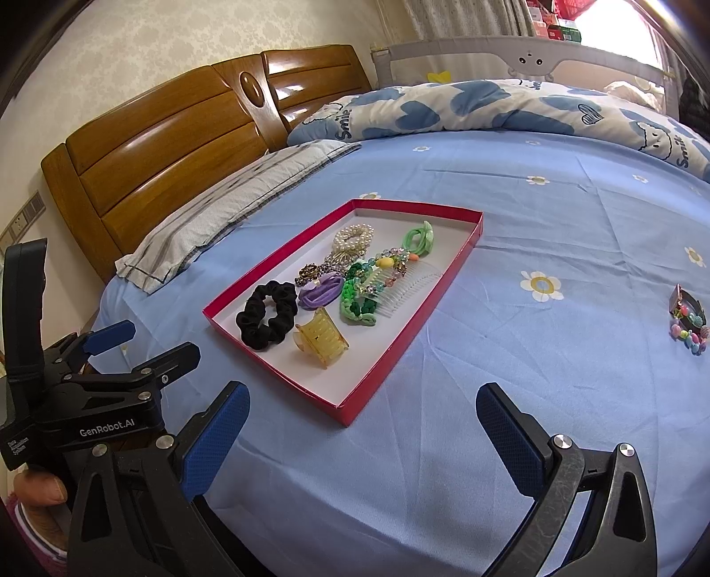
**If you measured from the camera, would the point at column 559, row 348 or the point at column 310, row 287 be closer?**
the point at column 559, row 348

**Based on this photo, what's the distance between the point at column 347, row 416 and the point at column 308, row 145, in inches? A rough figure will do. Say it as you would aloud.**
thirty-three inches

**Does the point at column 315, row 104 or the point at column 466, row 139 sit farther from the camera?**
the point at column 315, row 104

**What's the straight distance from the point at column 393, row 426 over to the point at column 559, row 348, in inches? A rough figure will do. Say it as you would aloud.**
six inches

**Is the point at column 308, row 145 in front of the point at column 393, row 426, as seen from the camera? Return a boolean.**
false

